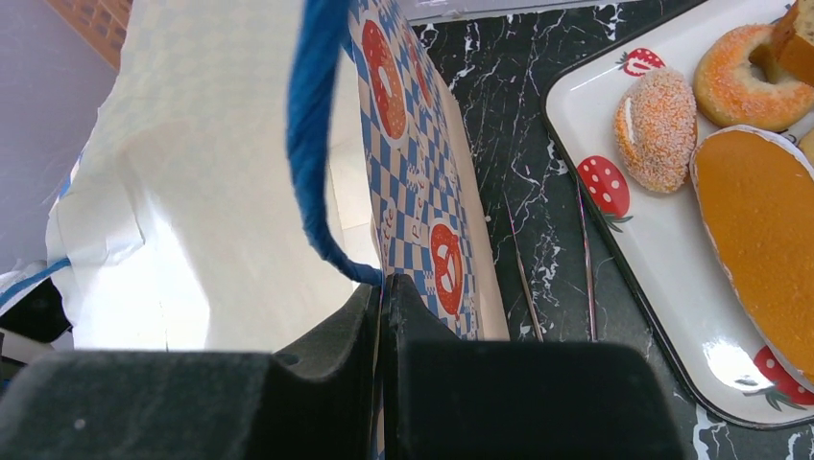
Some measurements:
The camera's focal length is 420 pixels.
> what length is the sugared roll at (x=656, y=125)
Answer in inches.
Approximately 4.2 in.
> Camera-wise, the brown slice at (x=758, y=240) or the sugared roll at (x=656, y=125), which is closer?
The brown slice.
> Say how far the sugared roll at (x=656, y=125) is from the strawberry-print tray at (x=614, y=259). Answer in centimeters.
Approximately 11.9 cm.
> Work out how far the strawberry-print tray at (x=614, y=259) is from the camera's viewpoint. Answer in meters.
Approximately 0.374 m.
